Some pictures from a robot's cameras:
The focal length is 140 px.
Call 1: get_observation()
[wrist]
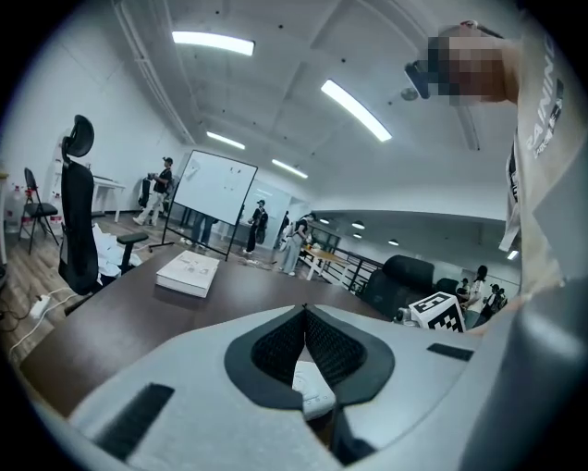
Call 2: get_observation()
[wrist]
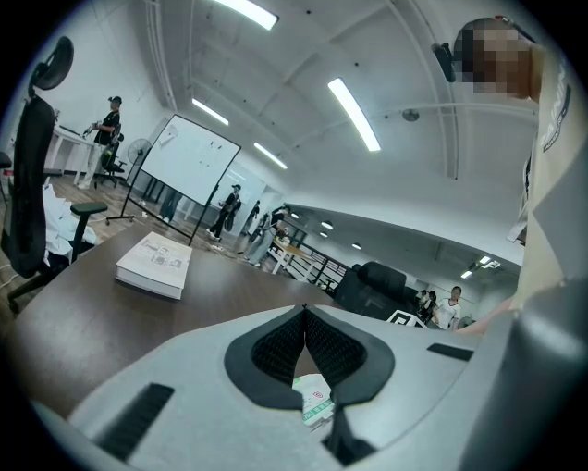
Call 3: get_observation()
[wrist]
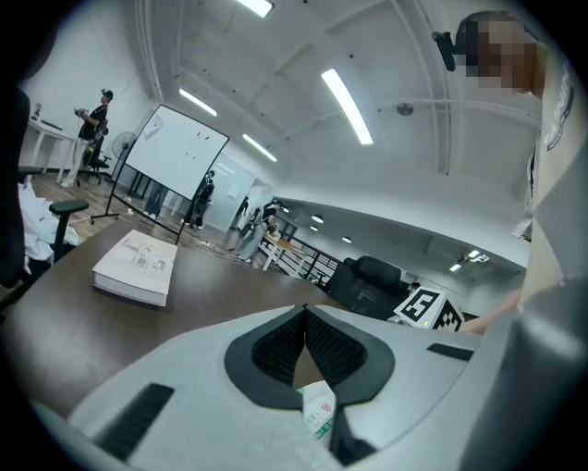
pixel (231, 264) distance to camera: 2.2 ft
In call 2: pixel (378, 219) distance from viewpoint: 8.5 ft
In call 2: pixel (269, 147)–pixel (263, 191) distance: 5.3 ft
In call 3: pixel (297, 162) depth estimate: 15.7 ft
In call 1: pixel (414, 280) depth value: 2.0 ft
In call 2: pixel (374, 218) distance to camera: 8.8 ft
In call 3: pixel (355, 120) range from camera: 4.9 ft
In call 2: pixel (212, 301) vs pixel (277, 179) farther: pixel (277, 179)
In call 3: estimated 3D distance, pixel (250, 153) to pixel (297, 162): 5.6 ft
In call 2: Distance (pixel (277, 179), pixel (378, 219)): 12.5 ft
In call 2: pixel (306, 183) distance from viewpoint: 16.7 ft
